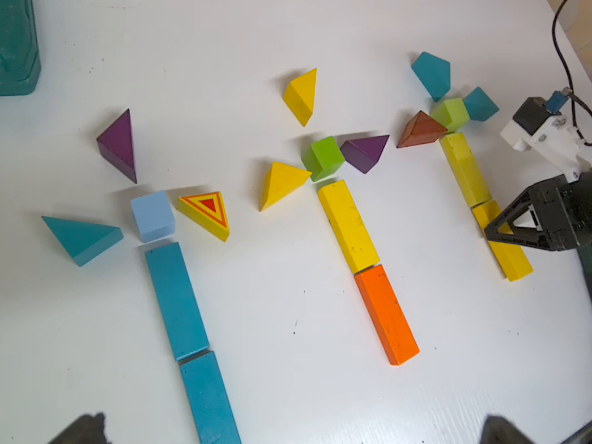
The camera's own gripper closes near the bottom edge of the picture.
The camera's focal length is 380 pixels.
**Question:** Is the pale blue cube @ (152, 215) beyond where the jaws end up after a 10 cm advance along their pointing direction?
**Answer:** yes

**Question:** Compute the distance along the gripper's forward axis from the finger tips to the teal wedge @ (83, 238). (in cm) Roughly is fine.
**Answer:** around 20 cm

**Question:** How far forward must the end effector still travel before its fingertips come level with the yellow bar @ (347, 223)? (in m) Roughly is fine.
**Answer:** around 0.29 m

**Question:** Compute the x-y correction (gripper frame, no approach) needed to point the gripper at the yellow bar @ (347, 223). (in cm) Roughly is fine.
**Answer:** 6 cm to the right, 9 cm down

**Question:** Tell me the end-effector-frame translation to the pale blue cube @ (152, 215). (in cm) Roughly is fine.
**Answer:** 12 cm to the left, 5 cm down, 22 cm forward

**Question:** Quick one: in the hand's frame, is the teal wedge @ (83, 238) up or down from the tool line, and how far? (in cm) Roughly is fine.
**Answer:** 6 cm down

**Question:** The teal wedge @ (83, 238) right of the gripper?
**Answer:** no

